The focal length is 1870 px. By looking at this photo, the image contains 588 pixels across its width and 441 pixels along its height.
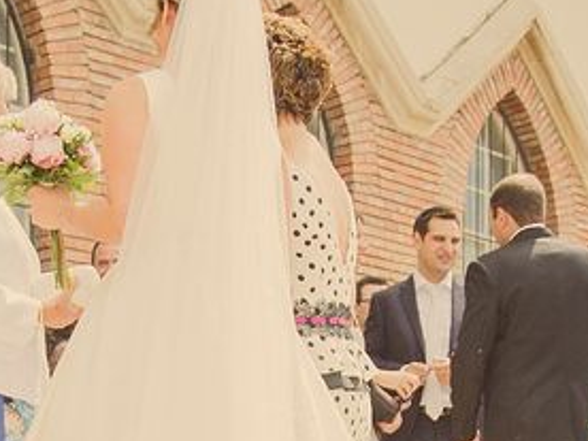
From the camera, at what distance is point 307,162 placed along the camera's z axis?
5.46m

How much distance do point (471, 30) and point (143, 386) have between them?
11903 millimetres

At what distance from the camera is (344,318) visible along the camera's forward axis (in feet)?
18.1

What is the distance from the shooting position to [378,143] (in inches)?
588

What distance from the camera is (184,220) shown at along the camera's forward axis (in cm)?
491

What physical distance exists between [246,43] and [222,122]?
0.74 feet

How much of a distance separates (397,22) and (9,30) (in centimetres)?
445

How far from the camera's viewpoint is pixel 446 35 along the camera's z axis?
16069mm

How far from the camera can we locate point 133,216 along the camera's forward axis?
4939 millimetres

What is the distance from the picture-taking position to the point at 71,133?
226 inches

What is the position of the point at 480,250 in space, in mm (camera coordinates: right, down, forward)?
(1662, 264, 16936)

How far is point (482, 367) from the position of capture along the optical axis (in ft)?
28.3

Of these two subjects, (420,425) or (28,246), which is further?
(420,425)

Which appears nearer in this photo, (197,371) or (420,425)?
(197,371)

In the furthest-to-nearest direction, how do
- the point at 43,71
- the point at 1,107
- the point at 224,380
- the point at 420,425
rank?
the point at 43,71, the point at 420,425, the point at 1,107, the point at 224,380

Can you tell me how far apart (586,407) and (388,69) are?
6762 mm

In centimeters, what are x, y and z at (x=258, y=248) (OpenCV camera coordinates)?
(-9, 7, 496)

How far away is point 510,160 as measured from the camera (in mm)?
17334

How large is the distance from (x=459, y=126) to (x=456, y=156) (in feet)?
0.87

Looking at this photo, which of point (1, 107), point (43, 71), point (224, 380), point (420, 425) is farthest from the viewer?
point (43, 71)

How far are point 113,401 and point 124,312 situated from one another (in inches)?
9.3

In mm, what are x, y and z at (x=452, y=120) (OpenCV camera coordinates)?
(1342, -850, 15983)
